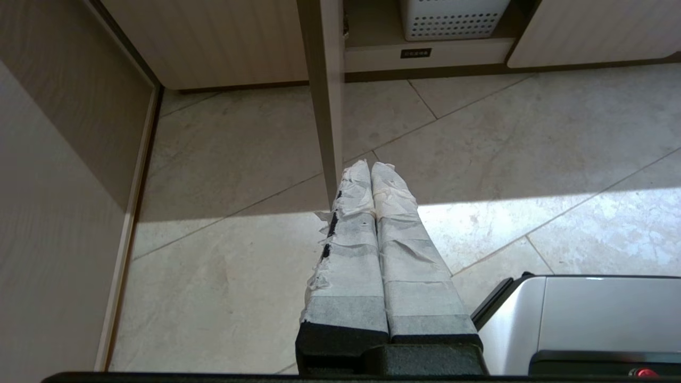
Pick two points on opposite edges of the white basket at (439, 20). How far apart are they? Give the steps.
True size ≈ 22.5 cm
Opposite edges: (402, 20), (498, 20)
Size in pixels = 498 - 402 = 96 px
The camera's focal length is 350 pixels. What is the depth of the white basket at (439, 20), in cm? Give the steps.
Depth = focal length * true size / size in pixels = 350 * 22.5 / 96 = 82.0 cm
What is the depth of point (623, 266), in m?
0.69
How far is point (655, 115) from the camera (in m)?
0.82
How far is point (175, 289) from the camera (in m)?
0.69
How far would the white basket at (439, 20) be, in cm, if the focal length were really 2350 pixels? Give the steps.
Depth = focal length * true size / size in pixels = 2350 * 22.5 / 96 = 550.8 cm
